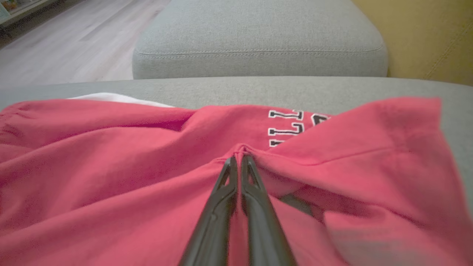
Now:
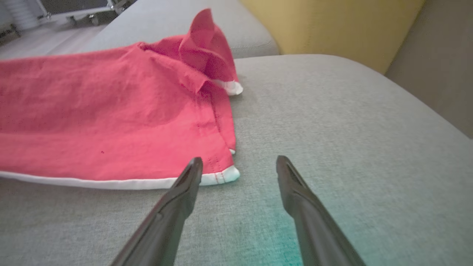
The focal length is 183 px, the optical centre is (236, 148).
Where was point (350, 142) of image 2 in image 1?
out of view
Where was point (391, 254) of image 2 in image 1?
out of view
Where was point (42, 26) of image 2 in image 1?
out of view
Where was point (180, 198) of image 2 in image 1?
on the gripper
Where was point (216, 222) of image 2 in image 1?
out of view
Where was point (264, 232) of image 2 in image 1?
out of view
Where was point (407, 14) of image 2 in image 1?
out of view
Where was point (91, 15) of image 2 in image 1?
out of view
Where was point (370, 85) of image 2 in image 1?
out of view
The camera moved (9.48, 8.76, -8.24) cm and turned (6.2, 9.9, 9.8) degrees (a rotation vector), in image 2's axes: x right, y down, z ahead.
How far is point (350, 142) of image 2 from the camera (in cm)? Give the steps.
In image 1: out of view, so can't triangulate
Depth by eye ≈ 16.9 cm
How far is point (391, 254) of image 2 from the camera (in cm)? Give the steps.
In image 1: out of view, so can't triangulate
Depth by eye ≈ 11.1 cm
